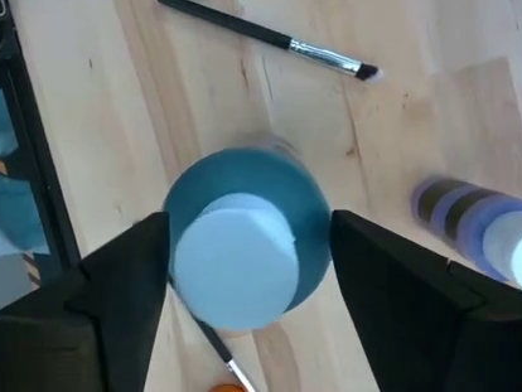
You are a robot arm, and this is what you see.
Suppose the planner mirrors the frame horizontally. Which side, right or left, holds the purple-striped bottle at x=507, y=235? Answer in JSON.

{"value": "left"}

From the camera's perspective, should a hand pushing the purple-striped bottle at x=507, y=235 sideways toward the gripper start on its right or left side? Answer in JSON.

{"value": "right"}

